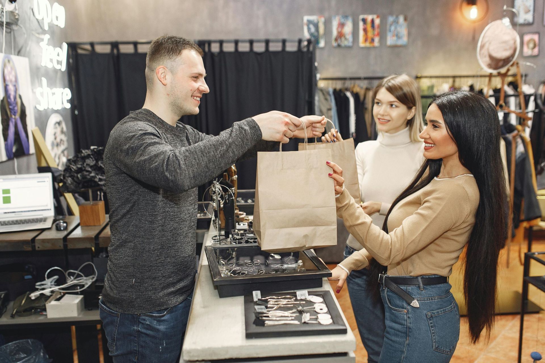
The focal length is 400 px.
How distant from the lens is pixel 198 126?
4160 mm

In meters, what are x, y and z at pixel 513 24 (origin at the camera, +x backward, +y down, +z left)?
(-5.86, -2.30, -3.54)

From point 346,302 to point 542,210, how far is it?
203 centimetres

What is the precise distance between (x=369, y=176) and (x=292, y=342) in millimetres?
1218

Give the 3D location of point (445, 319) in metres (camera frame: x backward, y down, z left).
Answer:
(-1.36, 0.47, -0.59)

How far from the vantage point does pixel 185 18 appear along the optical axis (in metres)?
5.46

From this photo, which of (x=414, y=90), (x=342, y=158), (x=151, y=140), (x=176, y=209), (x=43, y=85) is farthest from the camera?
(x=43, y=85)

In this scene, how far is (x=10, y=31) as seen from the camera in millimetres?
2662

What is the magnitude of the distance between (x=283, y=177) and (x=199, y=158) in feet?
0.89

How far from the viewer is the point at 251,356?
3.55ft

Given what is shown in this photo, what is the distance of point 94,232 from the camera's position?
7.49 feet

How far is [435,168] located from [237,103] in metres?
2.88

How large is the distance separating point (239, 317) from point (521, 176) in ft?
11.5

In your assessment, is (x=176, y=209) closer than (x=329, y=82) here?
Yes

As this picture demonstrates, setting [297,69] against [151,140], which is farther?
[297,69]

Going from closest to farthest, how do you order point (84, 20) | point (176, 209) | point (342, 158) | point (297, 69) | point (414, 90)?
1. point (176, 209)
2. point (342, 158)
3. point (414, 90)
4. point (297, 69)
5. point (84, 20)

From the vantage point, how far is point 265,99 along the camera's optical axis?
4105 mm

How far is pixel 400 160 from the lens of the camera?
2061 millimetres

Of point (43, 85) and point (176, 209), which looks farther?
point (43, 85)

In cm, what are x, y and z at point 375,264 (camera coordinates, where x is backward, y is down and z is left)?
(-160, 33, -41)

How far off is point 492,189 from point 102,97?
3.72 meters

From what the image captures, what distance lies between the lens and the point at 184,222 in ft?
4.74

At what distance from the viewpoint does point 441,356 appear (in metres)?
1.35
